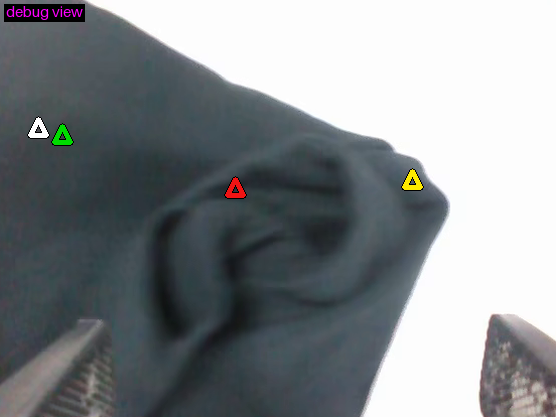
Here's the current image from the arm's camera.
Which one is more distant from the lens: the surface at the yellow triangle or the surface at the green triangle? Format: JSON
{"answer": "surface at the yellow triangle"}

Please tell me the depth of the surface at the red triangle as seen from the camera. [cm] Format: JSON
{"answer_cm": 29.5}

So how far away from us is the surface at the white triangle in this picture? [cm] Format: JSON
{"answer_cm": 26.1}

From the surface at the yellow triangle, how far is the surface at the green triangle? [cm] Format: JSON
{"answer_cm": 17.6}

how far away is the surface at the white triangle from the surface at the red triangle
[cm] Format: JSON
{"answer_cm": 9.1}

